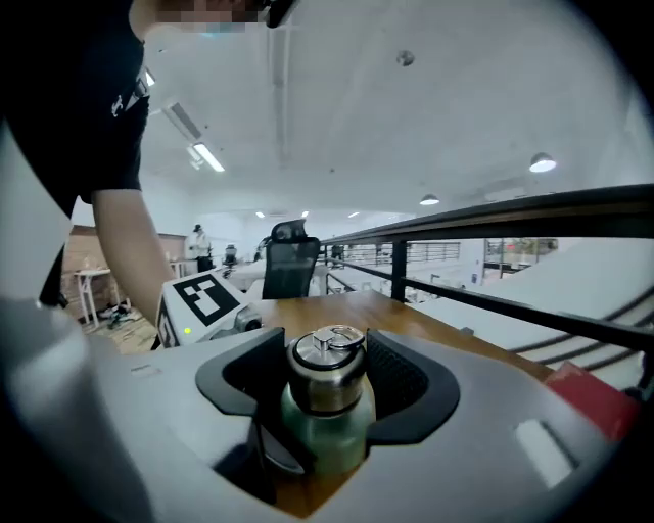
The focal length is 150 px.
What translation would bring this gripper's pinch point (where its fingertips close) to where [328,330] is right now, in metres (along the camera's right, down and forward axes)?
(0.007, 0.002, 0.000)

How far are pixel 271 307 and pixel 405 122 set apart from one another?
144.77 inches

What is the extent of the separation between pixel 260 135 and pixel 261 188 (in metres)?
1.519

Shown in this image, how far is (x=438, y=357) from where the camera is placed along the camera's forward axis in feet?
0.182

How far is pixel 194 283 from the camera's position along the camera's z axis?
0.118 m

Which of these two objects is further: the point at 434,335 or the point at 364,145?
the point at 364,145

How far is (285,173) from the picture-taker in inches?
149.20

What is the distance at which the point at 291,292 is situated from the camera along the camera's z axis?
40.75 inches

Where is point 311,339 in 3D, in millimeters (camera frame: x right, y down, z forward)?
(-12, 61, 104)

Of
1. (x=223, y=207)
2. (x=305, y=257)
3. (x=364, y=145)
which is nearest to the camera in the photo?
(x=305, y=257)

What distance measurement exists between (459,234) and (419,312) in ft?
0.808

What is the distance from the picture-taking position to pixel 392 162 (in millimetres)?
3463

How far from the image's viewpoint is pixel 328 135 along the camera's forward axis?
2798mm

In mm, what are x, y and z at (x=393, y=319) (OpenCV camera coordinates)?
(177, 170, 378)

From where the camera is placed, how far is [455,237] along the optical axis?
1.173 feet

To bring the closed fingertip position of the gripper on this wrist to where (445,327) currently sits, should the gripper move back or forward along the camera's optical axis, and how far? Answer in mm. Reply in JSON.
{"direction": "forward", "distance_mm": 193}

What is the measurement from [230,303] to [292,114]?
11.390ft

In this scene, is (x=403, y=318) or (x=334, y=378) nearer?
(x=334, y=378)

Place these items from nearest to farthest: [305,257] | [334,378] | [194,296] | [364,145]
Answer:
[334,378], [194,296], [305,257], [364,145]

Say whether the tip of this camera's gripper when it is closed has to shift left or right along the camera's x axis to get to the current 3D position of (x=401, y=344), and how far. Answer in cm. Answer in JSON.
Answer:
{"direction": "right", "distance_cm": 4.7}

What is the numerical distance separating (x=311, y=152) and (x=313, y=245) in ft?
10.853

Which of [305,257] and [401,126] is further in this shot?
[401,126]

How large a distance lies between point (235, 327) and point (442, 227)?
0.517 m

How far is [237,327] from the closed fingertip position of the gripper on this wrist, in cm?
8.2

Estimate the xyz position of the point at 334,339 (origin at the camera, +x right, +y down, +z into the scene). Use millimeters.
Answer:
(5, 59, 101)

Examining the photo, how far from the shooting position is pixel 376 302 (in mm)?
502

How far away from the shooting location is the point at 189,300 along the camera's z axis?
101mm
